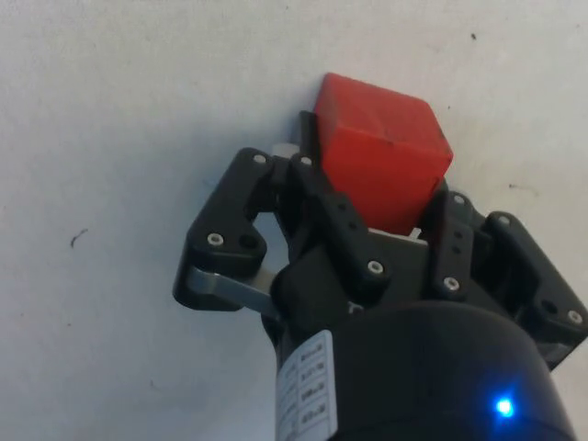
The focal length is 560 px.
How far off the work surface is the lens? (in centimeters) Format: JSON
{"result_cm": 23.3}
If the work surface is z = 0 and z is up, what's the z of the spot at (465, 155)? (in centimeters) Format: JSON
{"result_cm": 0.0}
